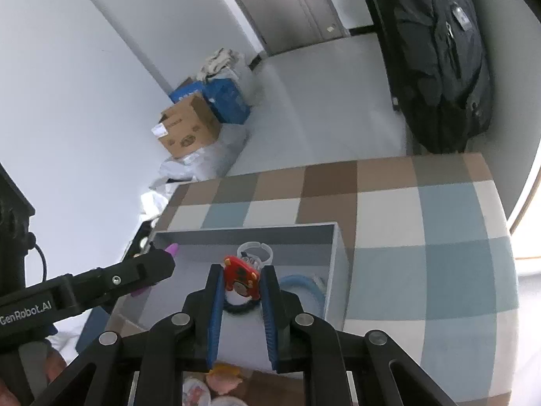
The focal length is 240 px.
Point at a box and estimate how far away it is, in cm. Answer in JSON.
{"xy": [188, 127], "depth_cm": 107.5}
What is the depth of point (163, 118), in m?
1.14
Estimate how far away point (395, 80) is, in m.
0.38
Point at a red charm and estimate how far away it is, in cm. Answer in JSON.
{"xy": [242, 277], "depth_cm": 11.6}
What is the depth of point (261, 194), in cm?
29.4
